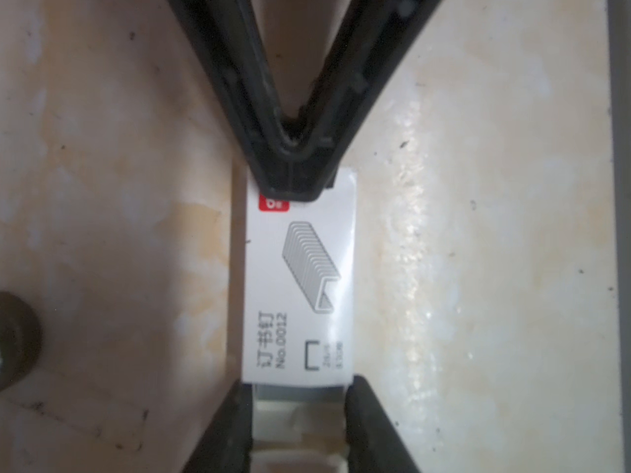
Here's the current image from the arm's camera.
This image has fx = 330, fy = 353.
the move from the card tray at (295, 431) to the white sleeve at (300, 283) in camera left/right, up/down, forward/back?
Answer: Right 0.1 centimetres / up 3.6 centimetres / forward 0.0 centimetres.
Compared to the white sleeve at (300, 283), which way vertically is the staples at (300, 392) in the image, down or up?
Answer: Down.
